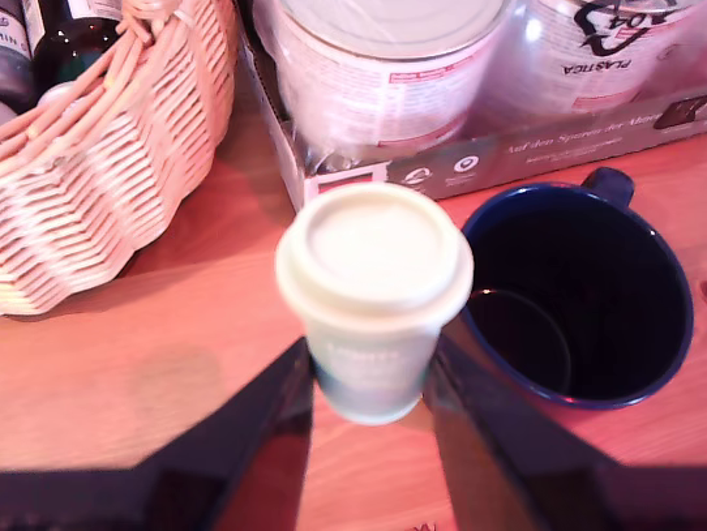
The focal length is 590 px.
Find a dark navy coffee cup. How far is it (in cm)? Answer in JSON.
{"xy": [581, 303], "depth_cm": 24.9}
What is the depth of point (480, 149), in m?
0.273
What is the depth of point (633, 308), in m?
0.217
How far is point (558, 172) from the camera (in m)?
0.320
